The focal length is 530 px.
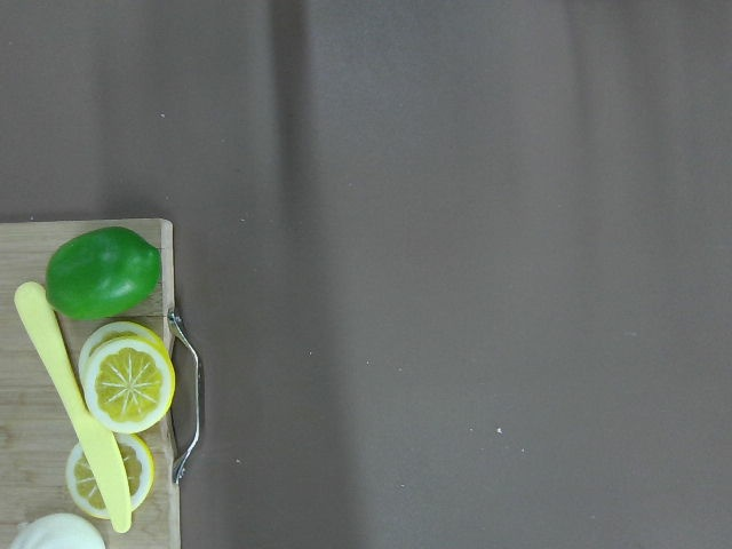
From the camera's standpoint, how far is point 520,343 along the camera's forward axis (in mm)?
351

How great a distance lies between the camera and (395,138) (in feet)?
1.171

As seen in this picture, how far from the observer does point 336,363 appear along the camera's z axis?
357 millimetres

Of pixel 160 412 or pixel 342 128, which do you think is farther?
pixel 342 128

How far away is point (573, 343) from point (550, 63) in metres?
0.187

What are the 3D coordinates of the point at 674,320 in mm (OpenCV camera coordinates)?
(201, 31, 346)

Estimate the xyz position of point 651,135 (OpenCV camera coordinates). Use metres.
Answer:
(0.187, -0.091, 0.348)

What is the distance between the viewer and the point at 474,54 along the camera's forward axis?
0.355 metres

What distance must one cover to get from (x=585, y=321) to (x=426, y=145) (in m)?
0.158

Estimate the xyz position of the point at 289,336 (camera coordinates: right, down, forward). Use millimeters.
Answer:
(-53, 44, 359)

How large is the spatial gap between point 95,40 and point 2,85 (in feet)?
0.243

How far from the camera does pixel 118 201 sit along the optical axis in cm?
36.6

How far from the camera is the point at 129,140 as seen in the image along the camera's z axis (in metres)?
0.367

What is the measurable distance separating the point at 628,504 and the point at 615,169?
0.724 ft

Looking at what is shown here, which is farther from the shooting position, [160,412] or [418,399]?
[418,399]

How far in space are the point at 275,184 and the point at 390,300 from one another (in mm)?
111

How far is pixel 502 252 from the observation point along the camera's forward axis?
35.2 cm

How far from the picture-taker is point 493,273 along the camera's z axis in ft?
1.157

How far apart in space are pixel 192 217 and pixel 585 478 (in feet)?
1.036

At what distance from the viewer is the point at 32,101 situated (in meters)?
0.371

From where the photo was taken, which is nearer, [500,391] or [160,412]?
[160,412]
